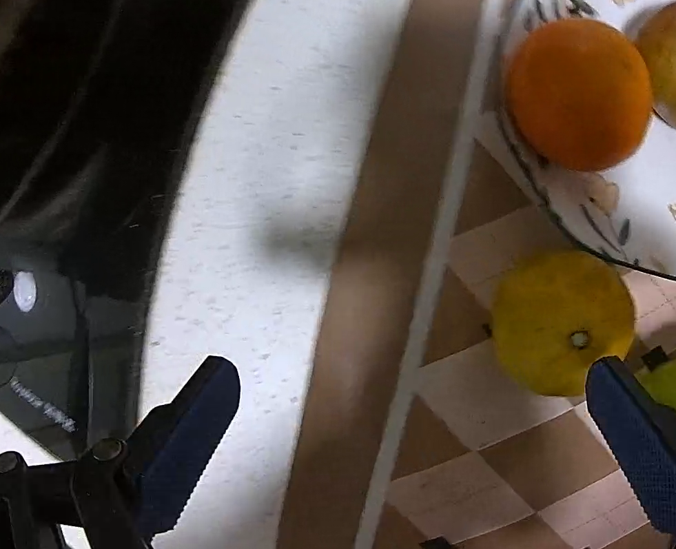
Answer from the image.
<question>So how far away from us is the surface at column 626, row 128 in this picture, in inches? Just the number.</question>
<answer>4.6</answer>
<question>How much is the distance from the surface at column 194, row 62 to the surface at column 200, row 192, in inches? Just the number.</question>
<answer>2.9</answer>
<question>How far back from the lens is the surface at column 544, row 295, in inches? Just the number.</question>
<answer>5.2</answer>
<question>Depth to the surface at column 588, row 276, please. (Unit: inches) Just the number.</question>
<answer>5.0</answer>
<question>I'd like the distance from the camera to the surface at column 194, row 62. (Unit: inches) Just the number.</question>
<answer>8.0</answer>
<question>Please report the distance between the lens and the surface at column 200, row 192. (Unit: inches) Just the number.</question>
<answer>8.1</answer>
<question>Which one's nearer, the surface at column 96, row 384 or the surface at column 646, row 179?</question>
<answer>surface at column 646, row 179</answer>
